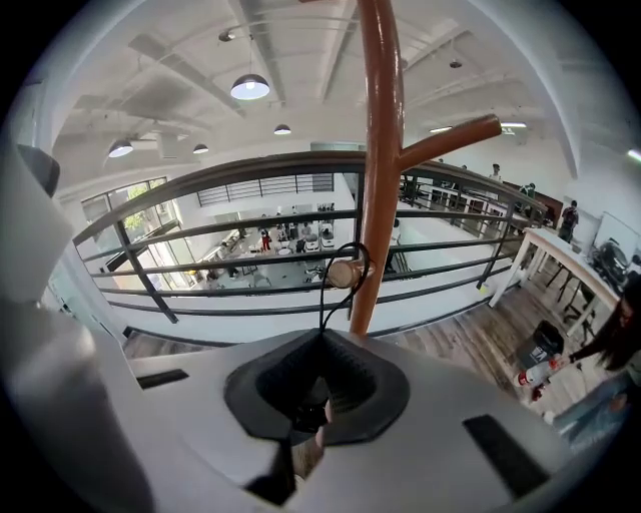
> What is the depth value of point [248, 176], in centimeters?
Looks like 46.9 centimeters.
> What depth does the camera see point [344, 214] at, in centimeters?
About 61.4 centimeters.
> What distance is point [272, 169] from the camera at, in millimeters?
Approximately 469 millimeters.
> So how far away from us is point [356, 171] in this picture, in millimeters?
Depth: 512 millimeters.
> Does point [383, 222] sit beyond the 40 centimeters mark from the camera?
nope
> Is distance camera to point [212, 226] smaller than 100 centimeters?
yep
